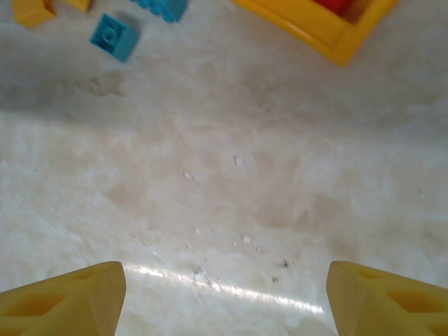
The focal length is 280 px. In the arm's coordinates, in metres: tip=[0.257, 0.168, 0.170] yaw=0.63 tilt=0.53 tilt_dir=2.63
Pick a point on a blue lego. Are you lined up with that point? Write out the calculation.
Blue lego: at (113, 36)
Where the gripper would land: (266, 214)
Error right in the picture ≈ -0.142 m
Error up in the picture ≈ 0.170 m
Picture right, in the arm's axes = (cos(yaw), sin(yaw)) = (cos(0.63), sin(0.63)) = (0.808, 0.589)
Picture up, in the arm's axes = (-sin(yaw), cos(yaw)) = (-0.589, 0.808)
Move = error right · picture right + error up · picture up = -0.142 · (0.808, 0.589) + 0.170 · (-0.589, 0.808) = (-0.215, 0.054) m
Target = tip + move = (0.257, 0.168) + (-0.215, 0.054) = (0.042, 0.222) m
Length of the move = √((-0.215)² + 0.054²) = 0.222 m
Lined up (within 0.02 m)? 0.222 ≥ 0.02, so no
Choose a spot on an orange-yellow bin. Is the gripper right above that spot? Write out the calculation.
Orange-yellow bin: at (315, 21)
Where the gripper would land: (266, 214)
Error right in the picture ≈ 0.041 m
Error up in the picture ≈ 0.150 m
Picture right, in the arm's axes = (cos(yaw), sin(yaw)) = (cos(0.63), sin(0.63)) = (0.808, 0.589)
Picture up, in the arm's axes = (-sin(yaw), cos(yaw)) = (-0.589, 0.808)
Move = error right · picture right + error up · picture up = 0.041 · (0.808, 0.589) + 0.150 · (-0.589, 0.808) = (-0.055, 0.145) m
Target = tip + move = (0.257, 0.168) + (-0.055, 0.145) = (0.202, 0.313) m
Length of the move = √((-0.055)² + 0.145²) = 0.155 m
Lined up (within 0.02 m)? 0.155 ≥ 0.02, so no
